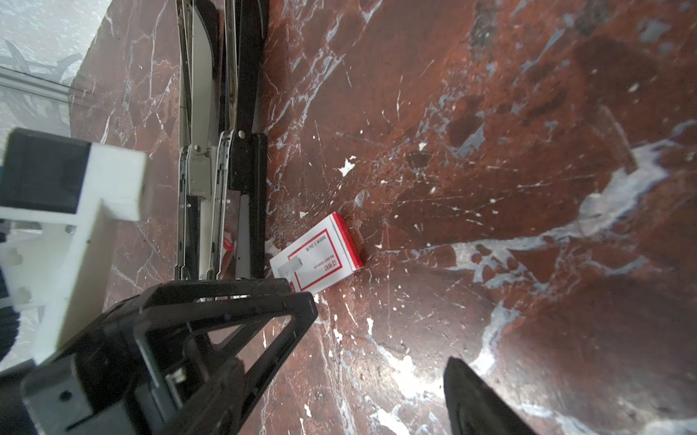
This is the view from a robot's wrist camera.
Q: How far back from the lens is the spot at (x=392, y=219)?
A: ~6.3 in.
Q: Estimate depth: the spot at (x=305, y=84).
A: ~7.8 in.
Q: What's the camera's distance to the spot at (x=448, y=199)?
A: ~5.6 in.
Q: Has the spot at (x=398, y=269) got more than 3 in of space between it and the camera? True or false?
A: True.
